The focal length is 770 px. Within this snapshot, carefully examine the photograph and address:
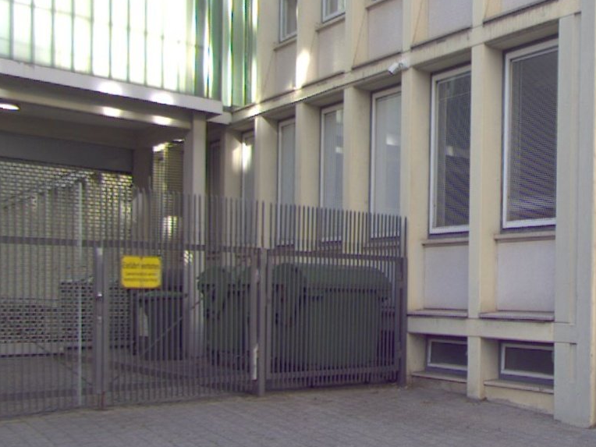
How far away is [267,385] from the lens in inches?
355

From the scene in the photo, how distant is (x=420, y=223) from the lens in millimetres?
9984

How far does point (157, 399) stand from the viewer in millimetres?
8281

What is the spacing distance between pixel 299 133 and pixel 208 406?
5446 mm

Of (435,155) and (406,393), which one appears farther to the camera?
(435,155)

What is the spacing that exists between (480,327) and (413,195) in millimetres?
2049

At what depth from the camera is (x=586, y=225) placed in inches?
298

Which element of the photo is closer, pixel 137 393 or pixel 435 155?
pixel 137 393

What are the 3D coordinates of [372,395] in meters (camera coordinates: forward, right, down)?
(8.76, 0.85, 1.89)

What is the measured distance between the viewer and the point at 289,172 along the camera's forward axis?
13239 millimetres

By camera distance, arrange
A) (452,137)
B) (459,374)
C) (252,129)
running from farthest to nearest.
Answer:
(252,129), (452,137), (459,374)

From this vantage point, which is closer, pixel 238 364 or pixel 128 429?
pixel 128 429

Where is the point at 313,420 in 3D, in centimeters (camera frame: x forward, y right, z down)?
(730, 15, 180)

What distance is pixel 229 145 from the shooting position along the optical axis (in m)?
14.5

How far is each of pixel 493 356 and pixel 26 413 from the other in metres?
4.90

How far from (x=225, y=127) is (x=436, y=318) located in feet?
21.3

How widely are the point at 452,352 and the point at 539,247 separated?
75.0 inches

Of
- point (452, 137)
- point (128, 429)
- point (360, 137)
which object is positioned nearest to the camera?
point (128, 429)

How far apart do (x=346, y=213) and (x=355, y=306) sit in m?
1.89

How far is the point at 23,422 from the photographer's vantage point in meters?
6.99

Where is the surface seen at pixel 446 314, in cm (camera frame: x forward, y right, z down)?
(921, 180, 105)

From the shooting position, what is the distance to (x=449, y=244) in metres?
9.58

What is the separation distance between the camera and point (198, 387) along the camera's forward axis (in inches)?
348
